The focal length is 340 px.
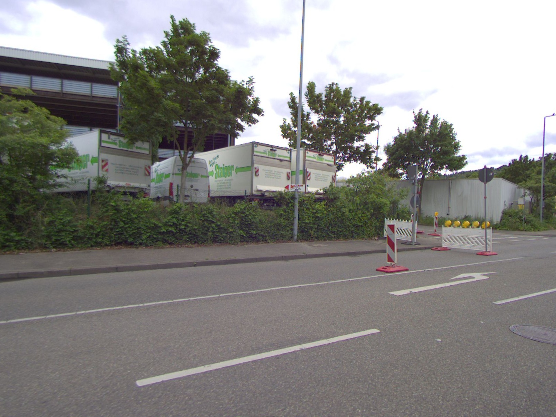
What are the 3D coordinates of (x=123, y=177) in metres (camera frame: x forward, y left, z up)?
(13.97, 6.36, 1.23)

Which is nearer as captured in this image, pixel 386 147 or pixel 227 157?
pixel 227 157

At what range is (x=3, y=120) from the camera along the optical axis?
10069mm

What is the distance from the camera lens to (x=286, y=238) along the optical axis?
1486cm

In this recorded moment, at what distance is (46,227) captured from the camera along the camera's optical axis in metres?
10.2

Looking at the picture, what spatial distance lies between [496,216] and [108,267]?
1392 inches

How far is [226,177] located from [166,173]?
3.41 m

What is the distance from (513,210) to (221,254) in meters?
34.3

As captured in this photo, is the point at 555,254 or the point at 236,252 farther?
the point at 555,254

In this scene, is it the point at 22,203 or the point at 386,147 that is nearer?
the point at 22,203

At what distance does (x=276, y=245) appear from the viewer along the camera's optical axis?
12.5m

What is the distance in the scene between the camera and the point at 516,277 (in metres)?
8.09

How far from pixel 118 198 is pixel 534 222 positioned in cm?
3748

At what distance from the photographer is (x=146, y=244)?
37.3 feet

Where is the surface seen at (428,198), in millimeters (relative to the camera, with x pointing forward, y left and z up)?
(37253, -16297, 1008)

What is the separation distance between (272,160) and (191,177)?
415 centimetres

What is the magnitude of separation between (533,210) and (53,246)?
46626 millimetres

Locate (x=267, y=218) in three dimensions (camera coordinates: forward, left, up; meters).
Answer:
(14.61, 0.46, -0.40)

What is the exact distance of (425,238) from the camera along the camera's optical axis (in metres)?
17.5

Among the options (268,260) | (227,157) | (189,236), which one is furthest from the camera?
(227,157)

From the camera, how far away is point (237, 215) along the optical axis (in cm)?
1565

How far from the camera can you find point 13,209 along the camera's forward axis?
36.3ft

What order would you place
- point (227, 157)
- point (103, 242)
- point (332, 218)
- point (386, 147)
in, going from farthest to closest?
point (386, 147)
point (227, 157)
point (332, 218)
point (103, 242)
